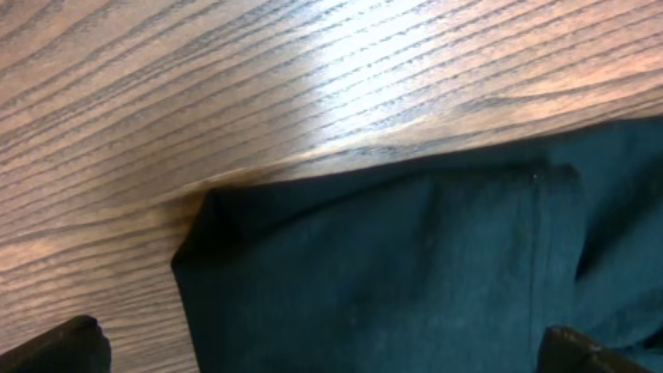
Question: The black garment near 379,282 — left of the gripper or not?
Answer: no

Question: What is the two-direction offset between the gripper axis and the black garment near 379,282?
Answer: Right: 0.026 meters, down: 0.059 meters.

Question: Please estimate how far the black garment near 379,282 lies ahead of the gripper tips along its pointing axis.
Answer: Approximately 0.093 meters.

